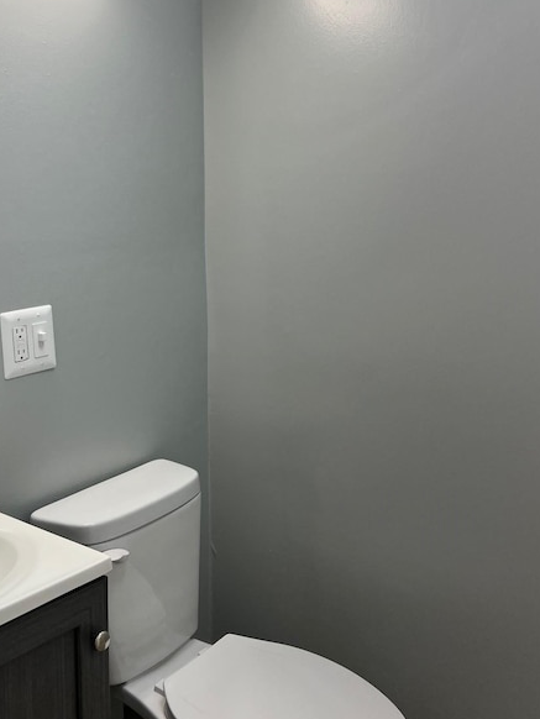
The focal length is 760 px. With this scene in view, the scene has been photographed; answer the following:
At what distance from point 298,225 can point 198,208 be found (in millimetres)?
302

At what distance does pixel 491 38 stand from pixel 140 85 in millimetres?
791

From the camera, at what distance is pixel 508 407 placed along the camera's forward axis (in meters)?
1.66

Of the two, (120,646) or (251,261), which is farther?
(251,261)

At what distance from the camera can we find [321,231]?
185 centimetres

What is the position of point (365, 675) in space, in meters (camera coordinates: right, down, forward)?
(0.23, 0.78, 1.95)

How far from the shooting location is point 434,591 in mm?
1813

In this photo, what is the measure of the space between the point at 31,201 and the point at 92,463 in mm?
617

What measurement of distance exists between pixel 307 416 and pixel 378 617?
0.51 m

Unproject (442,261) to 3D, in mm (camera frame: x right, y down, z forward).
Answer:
(378, -217, 1692)

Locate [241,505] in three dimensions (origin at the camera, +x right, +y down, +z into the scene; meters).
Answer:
(-0.08, 0.40, 2.11)

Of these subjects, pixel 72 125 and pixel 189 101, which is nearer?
pixel 72 125

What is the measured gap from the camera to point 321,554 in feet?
6.50

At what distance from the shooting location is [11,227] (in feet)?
4.94

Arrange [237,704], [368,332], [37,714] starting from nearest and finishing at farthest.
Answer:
[37,714] < [237,704] < [368,332]

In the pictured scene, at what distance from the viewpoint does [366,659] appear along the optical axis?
1942 millimetres

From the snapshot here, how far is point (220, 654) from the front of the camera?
1681mm

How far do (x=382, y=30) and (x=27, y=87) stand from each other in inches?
31.0

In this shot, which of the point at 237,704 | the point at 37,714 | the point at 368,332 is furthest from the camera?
the point at 368,332

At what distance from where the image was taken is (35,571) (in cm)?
118

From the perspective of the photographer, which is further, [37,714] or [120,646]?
[120,646]

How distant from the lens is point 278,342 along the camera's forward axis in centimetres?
197

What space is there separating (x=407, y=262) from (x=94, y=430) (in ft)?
2.68
